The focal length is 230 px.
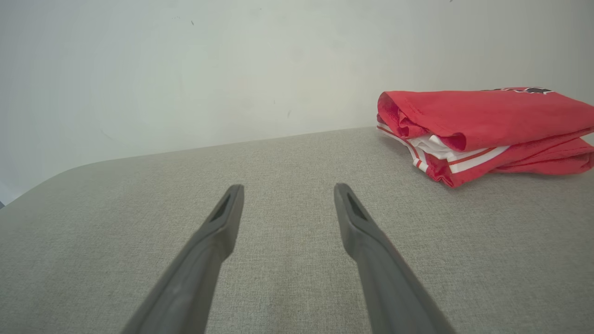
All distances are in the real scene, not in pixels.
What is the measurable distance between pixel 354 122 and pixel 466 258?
1.437 feet

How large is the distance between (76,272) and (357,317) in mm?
252

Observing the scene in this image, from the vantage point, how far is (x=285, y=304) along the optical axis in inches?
6.10

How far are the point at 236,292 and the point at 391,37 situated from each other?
1.783ft

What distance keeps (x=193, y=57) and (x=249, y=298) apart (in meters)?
0.54

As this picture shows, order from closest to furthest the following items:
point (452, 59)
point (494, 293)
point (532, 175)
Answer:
point (494, 293)
point (532, 175)
point (452, 59)

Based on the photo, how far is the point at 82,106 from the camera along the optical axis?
1.931ft

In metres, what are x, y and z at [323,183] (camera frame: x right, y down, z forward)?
(0.032, 0.020, 0.265)

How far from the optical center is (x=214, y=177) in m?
0.31

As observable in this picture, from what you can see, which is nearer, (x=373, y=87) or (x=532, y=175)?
(x=532, y=175)

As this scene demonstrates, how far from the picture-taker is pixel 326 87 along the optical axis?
1.770 feet

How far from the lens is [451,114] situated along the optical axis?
0.807 ft

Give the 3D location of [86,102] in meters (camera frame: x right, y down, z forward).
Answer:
(-0.557, -0.168, 0.582)

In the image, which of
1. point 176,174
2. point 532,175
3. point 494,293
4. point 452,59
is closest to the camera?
point 494,293

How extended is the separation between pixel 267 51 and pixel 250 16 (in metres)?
0.08

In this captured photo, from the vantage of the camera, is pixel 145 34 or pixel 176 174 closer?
pixel 176 174

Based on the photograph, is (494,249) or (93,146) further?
(93,146)

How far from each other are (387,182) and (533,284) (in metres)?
0.14

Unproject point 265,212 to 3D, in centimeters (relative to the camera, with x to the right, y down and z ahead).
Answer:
(-3.1, 4.8, 23.6)

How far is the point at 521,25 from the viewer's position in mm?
413

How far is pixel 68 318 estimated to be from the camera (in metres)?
0.17

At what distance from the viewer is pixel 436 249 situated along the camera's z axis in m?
0.18

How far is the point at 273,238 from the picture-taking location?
8.13 inches
